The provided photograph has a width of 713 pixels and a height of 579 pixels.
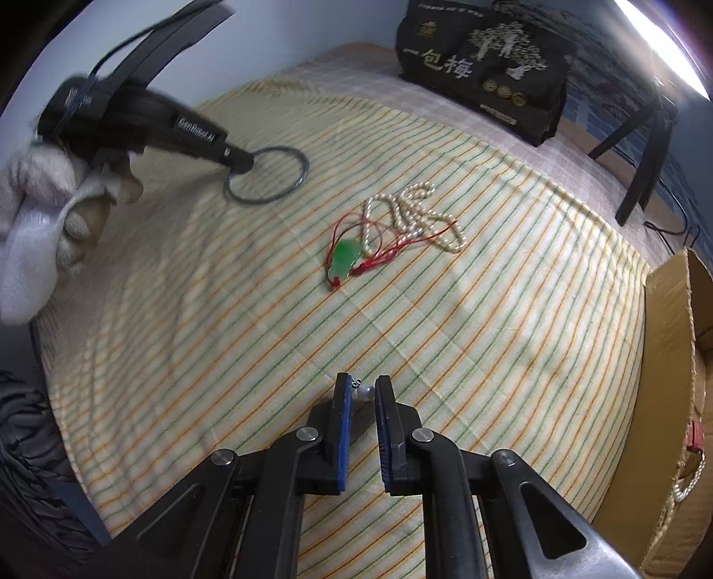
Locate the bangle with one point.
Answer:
(299, 153)

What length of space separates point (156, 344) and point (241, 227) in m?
0.102

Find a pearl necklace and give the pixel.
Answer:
(414, 214)

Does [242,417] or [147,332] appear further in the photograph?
[147,332]

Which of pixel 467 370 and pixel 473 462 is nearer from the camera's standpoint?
pixel 473 462

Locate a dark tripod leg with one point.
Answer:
(651, 157)

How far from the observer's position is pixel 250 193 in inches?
7.54

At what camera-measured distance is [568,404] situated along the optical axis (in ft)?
0.391

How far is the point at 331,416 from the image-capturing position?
0.090m

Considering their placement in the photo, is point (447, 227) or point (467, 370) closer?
point (467, 370)

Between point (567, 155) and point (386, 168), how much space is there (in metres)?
0.250

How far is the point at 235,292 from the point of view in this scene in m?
0.158

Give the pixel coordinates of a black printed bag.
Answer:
(481, 67)

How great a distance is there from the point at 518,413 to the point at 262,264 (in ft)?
0.570

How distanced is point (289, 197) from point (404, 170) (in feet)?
0.300

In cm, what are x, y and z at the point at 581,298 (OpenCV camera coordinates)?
(15.6, -0.8, 14.5)

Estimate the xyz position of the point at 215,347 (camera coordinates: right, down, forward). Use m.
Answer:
(-0.084, 0.022, 0.146)

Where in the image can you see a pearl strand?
[688,483]

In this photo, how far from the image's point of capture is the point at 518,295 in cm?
14.8

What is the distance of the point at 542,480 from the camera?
5.2cm

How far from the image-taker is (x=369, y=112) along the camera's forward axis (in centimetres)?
23.2

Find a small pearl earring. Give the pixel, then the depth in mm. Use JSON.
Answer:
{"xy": [366, 392], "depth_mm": 128}

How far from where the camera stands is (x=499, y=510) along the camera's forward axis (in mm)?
49
